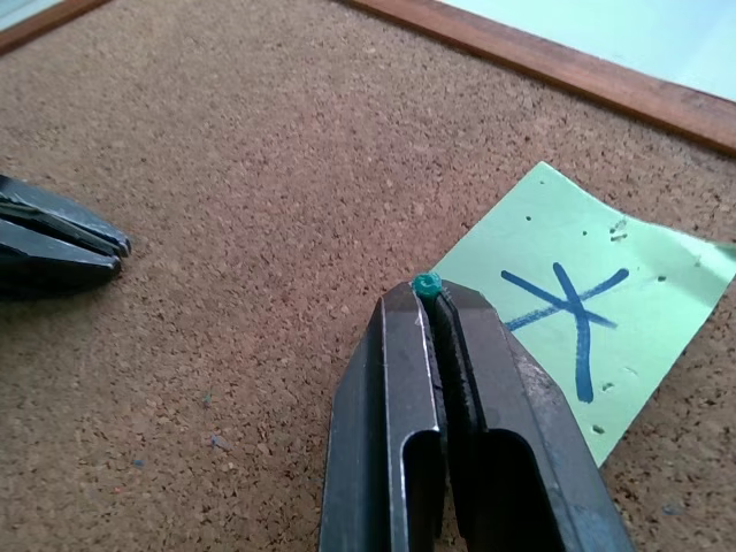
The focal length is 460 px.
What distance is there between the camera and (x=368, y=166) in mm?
139

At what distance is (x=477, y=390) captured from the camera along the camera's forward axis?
0.063 m

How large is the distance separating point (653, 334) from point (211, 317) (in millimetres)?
105

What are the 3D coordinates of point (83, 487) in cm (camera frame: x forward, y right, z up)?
(9.8, -6.1, -4.6)

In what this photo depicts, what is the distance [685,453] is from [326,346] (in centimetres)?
7.7

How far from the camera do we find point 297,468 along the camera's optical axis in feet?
0.309

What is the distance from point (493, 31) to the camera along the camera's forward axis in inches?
6.53

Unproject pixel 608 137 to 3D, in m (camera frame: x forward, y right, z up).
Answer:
(0.133, 0.073, 0.041)

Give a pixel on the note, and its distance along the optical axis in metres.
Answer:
(581, 301), 0.105 metres

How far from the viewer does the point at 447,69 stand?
160 millimetres

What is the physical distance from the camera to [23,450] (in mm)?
104

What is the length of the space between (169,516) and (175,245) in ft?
0.238

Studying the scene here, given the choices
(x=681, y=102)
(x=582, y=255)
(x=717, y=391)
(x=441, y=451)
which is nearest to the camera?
(x=441, y=451)

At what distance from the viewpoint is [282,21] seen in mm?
192

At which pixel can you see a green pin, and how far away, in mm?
(426,286), 97 mm

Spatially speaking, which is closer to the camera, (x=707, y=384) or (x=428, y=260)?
(x=707, y=384)

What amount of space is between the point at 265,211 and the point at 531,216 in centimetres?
7.6

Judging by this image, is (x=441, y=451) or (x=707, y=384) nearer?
(x=441, y=451)

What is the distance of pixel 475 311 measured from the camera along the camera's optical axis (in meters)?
0.086
